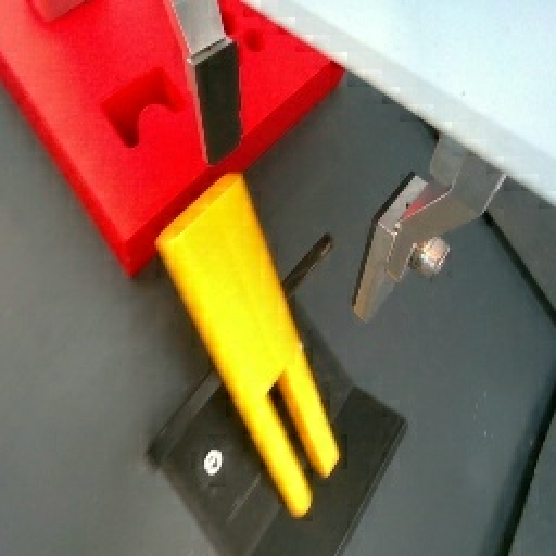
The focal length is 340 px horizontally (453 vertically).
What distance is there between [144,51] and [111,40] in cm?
1.8

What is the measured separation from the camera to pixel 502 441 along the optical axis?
0.928 feet

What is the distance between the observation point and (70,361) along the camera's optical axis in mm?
197

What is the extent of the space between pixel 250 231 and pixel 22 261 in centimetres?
15.0

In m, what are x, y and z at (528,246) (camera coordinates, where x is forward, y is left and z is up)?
(0.323, -0.248, 0.023)

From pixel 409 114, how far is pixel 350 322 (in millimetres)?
184

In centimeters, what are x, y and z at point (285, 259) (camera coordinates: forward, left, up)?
(25.6, -1.1, 1.0)

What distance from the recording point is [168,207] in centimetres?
18.8

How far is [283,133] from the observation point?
27.7cm

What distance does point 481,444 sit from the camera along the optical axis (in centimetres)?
27.6

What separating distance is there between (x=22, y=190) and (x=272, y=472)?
0.652ft

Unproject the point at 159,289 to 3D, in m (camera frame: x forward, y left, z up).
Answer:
(0.222, 0.073, -0.006)

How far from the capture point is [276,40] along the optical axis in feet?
0.77

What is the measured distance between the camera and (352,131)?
30.7cm

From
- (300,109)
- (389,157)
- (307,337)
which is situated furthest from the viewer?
(389,157)

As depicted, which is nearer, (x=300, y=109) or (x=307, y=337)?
(x=307, y=337)

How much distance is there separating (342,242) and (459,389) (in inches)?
5.33

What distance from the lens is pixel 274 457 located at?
0.588ft

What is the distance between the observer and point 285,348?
0.17 meters

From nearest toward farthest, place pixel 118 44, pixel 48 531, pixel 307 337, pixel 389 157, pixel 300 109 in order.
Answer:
pixel 48 531, pixel 118 44, pixel 307 337, pixel 300 109, pixel 389 157

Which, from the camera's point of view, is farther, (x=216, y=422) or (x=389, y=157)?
(x=389, y=157)

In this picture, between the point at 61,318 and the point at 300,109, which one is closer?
the point at 61,318

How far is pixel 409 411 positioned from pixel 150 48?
262 millimetres
